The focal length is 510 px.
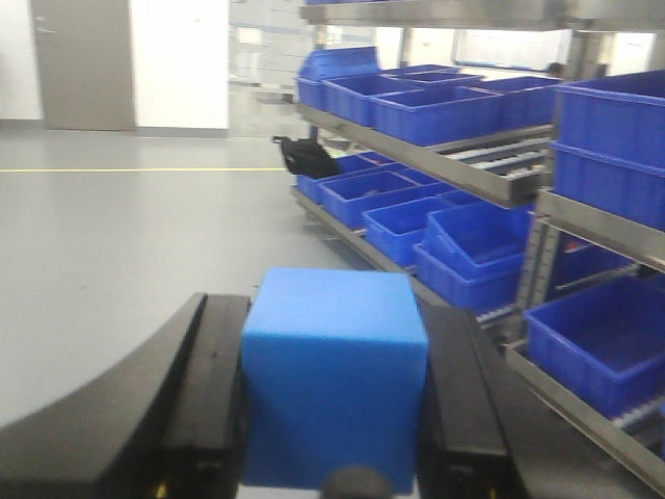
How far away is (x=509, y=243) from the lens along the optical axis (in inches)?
86.54

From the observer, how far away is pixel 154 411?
0.077 metres

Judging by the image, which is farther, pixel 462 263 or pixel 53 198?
pixel 53 198

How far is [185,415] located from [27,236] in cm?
301.3

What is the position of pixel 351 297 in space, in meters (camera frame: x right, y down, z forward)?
(0.006, 0.014, 0.105)

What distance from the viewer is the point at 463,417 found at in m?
0.082

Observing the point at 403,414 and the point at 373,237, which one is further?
the point at 373,237

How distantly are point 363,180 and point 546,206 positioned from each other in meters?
1.602

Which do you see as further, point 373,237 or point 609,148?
point 373,237

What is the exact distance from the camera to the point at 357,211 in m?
2.526

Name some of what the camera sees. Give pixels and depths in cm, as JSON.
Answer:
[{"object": "blue block", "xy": [335, 385], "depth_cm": 9.4}]

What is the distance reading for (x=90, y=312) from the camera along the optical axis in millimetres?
2050

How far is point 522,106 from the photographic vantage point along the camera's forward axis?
190.9cm

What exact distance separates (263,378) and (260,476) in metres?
0.022

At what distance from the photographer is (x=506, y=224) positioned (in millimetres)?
2175

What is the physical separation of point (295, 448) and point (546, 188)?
131.0 centimetres

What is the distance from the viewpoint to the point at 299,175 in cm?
294.7

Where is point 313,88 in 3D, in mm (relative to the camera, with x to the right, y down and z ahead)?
(-41, -759, 2819)
